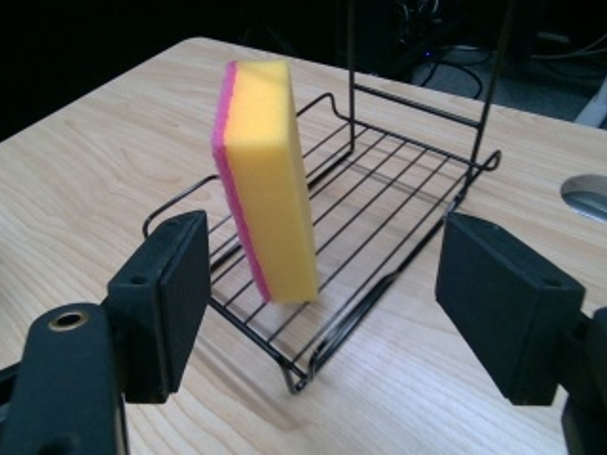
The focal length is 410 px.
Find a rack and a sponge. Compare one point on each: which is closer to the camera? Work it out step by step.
Rack: at (387, 182), depth ≈ 33.7 cm
Sponge: at (255, 141), depth ≈ 15.2 cm
Depths: 15.2 < 33.7
Answer: sponge
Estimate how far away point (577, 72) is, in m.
1.564
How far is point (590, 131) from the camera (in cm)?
34.5
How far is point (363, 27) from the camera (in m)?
1.428
